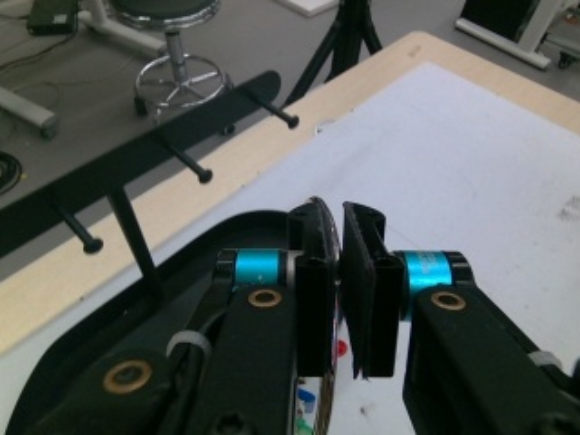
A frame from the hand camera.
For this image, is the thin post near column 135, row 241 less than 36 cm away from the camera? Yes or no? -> yes
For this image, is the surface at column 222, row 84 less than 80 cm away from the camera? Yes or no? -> no
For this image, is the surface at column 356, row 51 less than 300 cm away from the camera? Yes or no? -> yes
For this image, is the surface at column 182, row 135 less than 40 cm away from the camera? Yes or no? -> yes
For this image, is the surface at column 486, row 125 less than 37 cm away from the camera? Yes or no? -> no
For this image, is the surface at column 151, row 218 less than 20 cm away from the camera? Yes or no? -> no
